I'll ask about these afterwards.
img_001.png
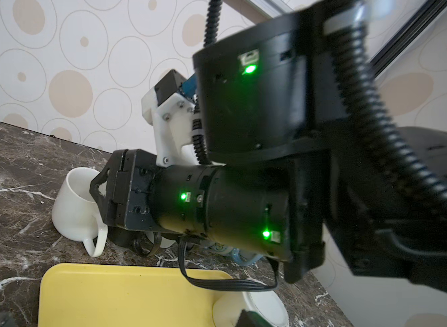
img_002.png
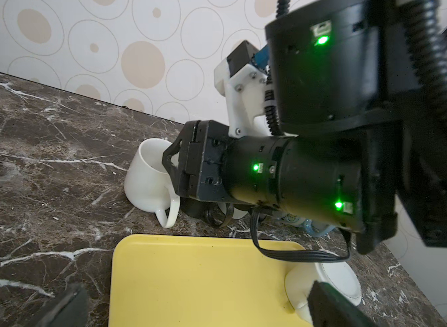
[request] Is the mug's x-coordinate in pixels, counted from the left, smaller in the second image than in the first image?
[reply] no
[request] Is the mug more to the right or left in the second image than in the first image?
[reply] right
